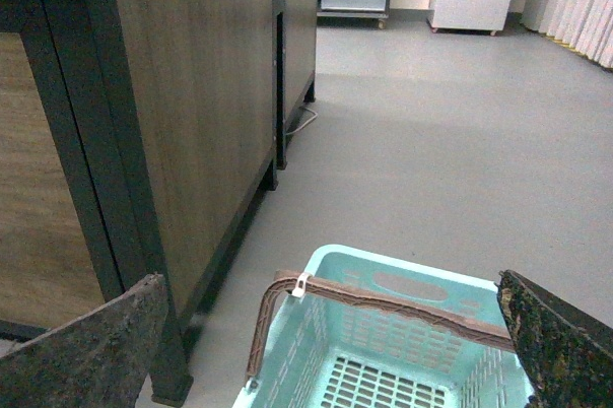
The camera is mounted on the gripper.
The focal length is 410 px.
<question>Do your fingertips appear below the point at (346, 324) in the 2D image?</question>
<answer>No.</answer>
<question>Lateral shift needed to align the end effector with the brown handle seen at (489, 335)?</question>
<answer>16.2 cm to the right.</answer>
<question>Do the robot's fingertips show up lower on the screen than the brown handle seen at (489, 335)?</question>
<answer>No.</answer>
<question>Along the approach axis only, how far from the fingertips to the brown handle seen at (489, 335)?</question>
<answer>15.9 cm more.</answer>
